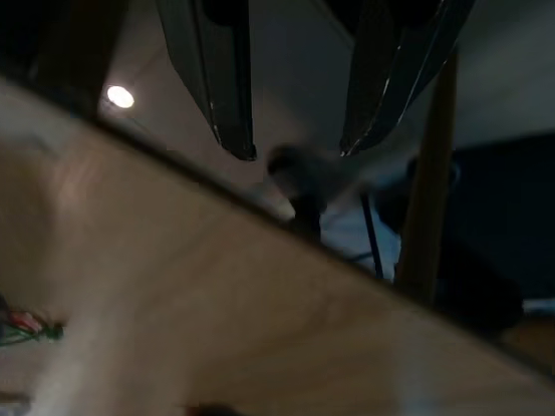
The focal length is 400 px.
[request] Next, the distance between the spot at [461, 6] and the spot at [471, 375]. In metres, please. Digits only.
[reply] 0.300
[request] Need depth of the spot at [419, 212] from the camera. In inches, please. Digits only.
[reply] 18.0
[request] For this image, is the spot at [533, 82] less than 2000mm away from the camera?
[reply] yes
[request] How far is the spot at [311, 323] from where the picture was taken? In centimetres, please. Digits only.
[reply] 26.1
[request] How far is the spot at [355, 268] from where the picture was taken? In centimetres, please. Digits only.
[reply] 21.5
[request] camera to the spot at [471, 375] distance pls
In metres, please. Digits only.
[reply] 0.296
